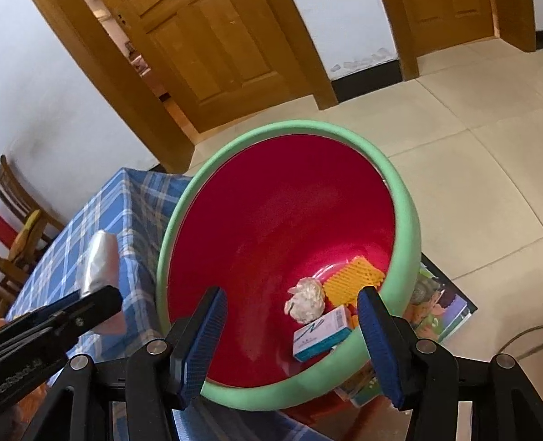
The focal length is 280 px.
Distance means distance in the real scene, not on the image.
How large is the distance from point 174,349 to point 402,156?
983 mm

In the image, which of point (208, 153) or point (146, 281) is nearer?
point (146, 281)

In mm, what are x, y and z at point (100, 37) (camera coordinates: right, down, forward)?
(-885, -909, 1000)

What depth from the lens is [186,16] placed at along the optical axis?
3.646 feet

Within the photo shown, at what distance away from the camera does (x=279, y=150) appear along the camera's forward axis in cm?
28.1

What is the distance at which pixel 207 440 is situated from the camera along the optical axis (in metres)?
0.128

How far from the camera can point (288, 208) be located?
1.149ft

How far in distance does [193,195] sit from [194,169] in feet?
4.156

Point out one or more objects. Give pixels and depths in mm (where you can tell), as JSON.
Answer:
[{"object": "white-and-teal box", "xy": [322, 332]}, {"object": "crumpled tissue", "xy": [305, 299], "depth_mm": 393}, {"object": "yellow foam net", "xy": [352, 276]}, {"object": "red bin", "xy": [282, 162], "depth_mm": 293}]

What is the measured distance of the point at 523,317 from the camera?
0.428 metres

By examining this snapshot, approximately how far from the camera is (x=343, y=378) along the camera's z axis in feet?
0.429

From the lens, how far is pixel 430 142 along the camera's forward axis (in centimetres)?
86.1

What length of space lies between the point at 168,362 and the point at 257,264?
31.1 centimetres

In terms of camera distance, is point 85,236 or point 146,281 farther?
point 85,236

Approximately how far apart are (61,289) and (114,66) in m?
1.269

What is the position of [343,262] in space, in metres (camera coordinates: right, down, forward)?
(0.109, 0.064, 0.418)

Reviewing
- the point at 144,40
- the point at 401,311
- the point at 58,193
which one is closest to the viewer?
the point at 401,311

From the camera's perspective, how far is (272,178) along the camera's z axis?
1.023 feet
